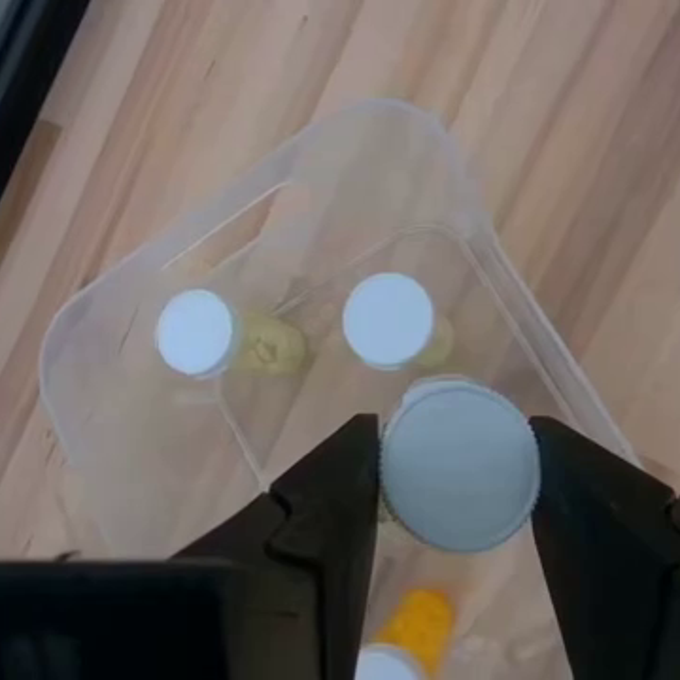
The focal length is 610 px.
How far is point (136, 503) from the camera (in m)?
0.249
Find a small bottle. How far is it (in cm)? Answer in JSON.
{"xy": [216, 339], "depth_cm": 17.8}
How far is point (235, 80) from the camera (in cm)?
24.5
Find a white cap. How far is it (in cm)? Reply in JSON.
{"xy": [388, 308], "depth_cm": 16.6}
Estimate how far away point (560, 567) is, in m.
0.086
